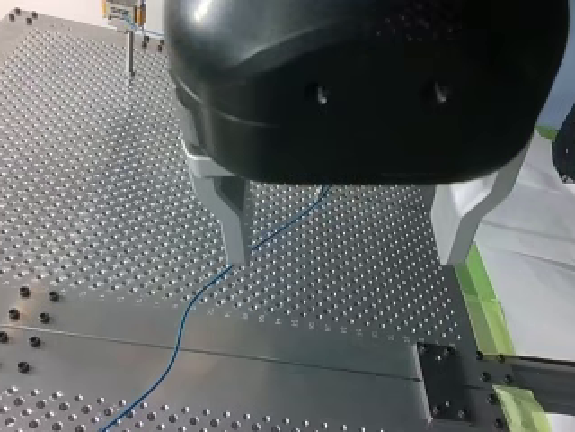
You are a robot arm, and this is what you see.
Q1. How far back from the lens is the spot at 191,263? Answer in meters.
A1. In camera coordinates, the spot at 191,263 has a depth of 0.676 m.

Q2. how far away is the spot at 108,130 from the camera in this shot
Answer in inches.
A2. From the viewpoint of this photo, the spot at 108,130 is 33.4 in away.

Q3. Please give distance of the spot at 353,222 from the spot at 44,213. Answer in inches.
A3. Between the spot at 353,222 and the spot at 44,213, the distance is 16.3 in.

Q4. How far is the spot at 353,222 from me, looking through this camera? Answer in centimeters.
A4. Seen from the camera, the spot at 353,222 lies at a depth of 80.5 cm.

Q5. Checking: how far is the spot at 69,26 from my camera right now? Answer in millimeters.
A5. Measured from the camera, the spot at 69,26 is 1069 mm away.

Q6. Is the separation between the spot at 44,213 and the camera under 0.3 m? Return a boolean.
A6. false

